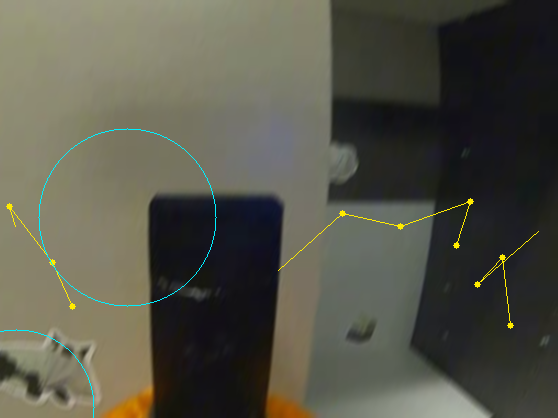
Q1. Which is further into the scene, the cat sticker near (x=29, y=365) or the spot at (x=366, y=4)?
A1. the spot at (x=366, y=4)

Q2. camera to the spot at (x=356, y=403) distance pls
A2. 41.6 cm

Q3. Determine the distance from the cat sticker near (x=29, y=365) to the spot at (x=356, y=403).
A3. 37.1 cm

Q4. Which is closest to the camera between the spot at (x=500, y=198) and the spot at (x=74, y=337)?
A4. the spot at (x=74, y=337)

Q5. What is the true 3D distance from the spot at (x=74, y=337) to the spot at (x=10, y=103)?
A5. 8.9 cm

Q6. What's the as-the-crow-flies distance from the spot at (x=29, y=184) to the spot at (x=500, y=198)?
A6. 39.9 cm

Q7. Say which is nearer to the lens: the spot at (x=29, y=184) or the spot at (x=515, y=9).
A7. the spot at (x=29, y=184)

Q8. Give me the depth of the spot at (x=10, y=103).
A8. 11.3 cm

